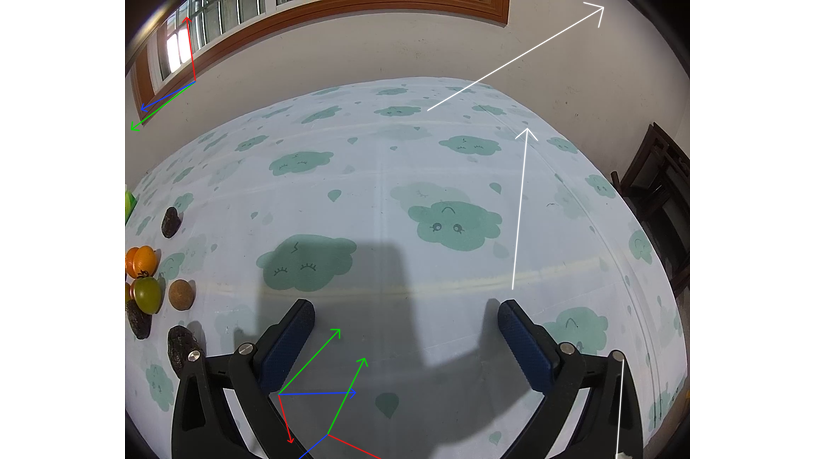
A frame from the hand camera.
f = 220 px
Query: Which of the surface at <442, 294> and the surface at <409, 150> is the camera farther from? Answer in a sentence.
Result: The surface at <409, 150> is further away.
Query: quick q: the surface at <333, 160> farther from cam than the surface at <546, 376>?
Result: yes
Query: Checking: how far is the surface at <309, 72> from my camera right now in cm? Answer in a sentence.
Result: That's 47.4 centimeters.
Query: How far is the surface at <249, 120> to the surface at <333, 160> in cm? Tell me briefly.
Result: Roughly 34.2 centimeters.
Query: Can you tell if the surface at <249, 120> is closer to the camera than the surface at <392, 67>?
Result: yes
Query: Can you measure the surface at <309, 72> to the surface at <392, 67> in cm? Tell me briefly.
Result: ~26.0 centimeters
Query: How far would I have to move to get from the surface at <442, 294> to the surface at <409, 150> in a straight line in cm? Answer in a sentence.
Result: It comes to 14.9 centimeters.
